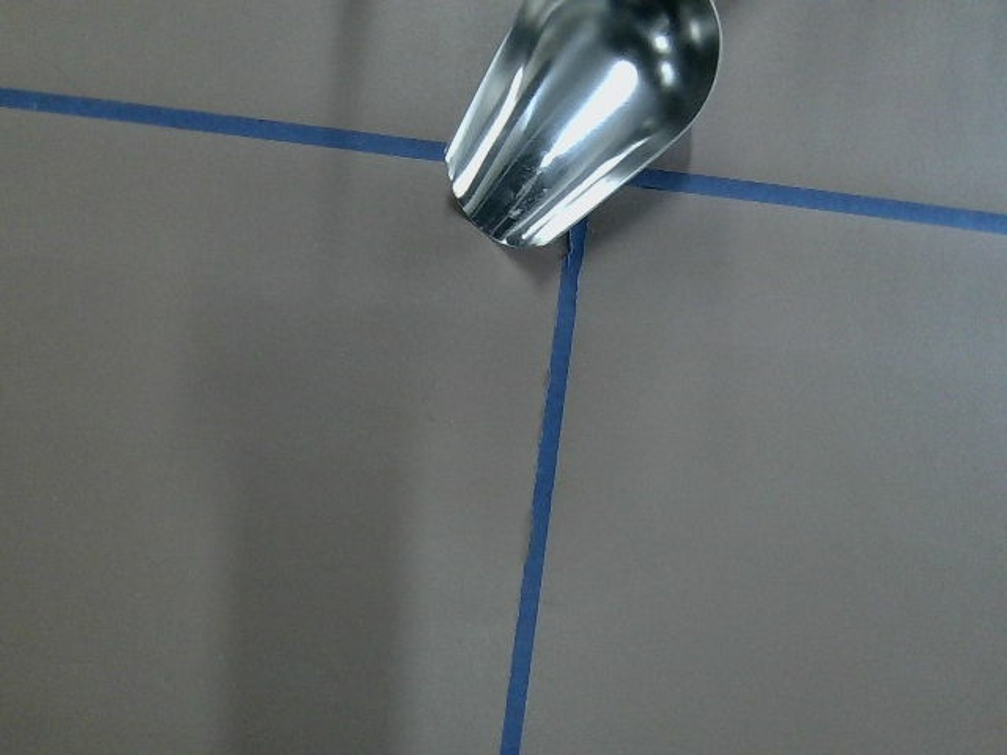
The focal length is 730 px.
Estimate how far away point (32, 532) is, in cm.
37.5
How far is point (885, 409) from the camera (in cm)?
37.5
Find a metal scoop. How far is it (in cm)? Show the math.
Pixel: (592, 85)
Edges: (492, 61), (661, 151)
Apparent size = √((661 - 492)² + (151 - 61)²) = 191 px
Real size ≈ 9.1 cm
Depth = focal length × real size / apparent size = 730 × 9.1 / 191 = 34.8 cm
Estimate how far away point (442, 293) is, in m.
0.375
